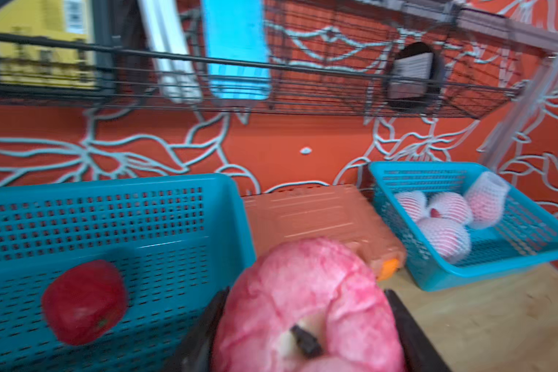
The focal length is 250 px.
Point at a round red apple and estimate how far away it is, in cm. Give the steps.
Location: (310, 286)
Edges: (223, 314), (392, 314)
Span in the image = 392 - 223 = 169 px
Physical span ≈ 4.8 cm
Depth = focal length × physical span / span in the image = 250 × 4.8 / 169 = 7.1 cm
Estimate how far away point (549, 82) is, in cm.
59.3
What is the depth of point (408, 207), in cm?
48.8
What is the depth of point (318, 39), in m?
0.36
